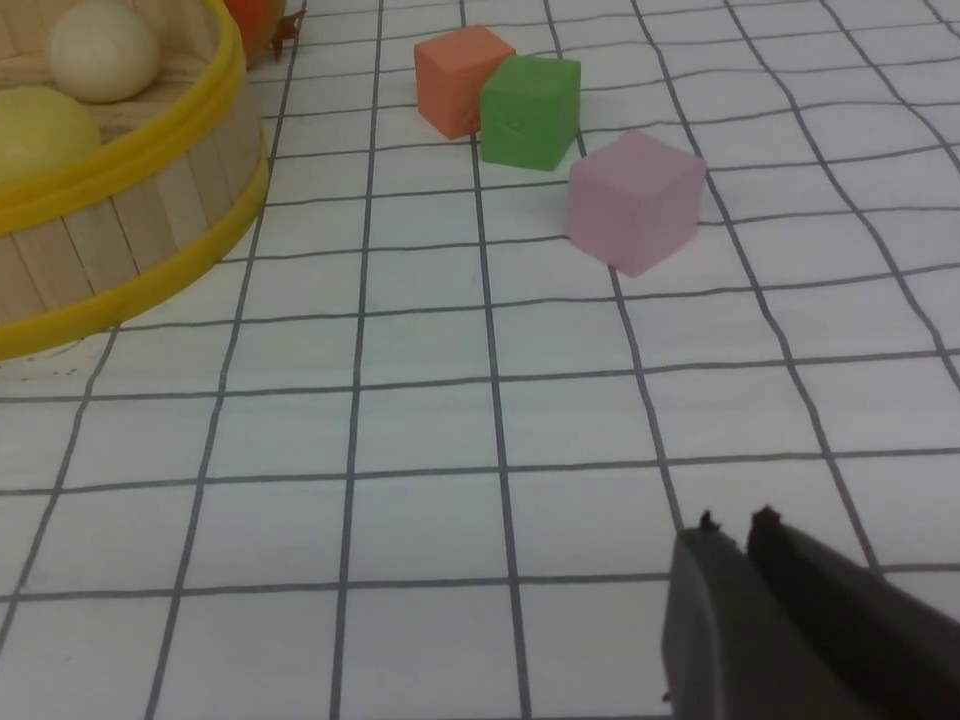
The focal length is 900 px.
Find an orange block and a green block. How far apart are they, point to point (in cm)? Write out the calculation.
Orange block: pixel (461, 56), depth ≈ 41.1 cm
Green block: pixel (532, 86), depth ≈ 38.2 cm
Difference across the image ≈ 3.5 cm
Depth difference = 41.1 - 38.2 = 2.9 cm
Total distance = √(difference across the image² + depth difference²) = √(3.5² + 2.9²) = 4.5 cm
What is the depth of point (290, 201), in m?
0.41
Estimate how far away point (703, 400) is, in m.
0.29
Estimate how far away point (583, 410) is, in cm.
29.2
